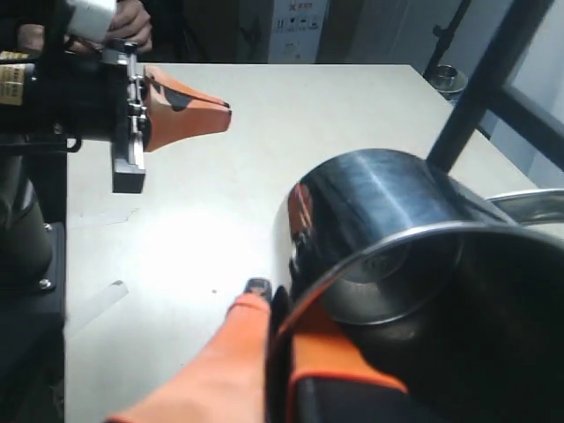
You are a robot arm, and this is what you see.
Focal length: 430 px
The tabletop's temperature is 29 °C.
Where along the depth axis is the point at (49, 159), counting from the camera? 53.6 centimeters
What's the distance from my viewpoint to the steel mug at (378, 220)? 9.3 centimeters
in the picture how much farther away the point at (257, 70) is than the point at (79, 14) 56.3 centimeters
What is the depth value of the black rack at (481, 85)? 17.5 centimeters
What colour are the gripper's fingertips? Orange and black
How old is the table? I can't tell the table's age from the photo.
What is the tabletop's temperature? The tabletop's temperature is 29 °C.
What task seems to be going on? A robot gripper seems to be handling a shiny metal cup or container at a table.
